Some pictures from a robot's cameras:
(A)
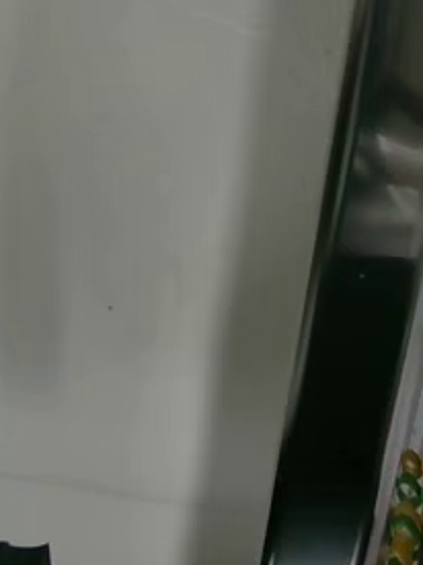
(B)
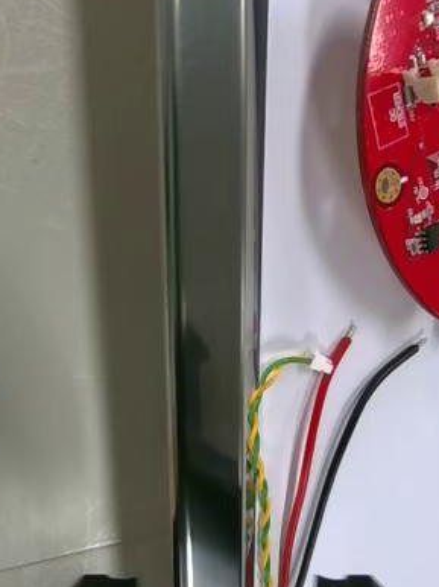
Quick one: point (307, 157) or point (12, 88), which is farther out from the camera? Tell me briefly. Looks like point (307, 157).
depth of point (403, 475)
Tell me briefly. Roughly 15.2 centimetres.
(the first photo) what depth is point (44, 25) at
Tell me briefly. Estimated at 10.6 centimetres.
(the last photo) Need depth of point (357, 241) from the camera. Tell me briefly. 12.8 centimetres, roughly.
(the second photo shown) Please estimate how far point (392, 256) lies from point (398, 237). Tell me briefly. Around 0.4 centimetres.
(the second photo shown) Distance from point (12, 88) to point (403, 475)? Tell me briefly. Just about 12.6 centimetres.
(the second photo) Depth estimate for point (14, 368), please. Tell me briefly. Roughly 10.9 centimetres.
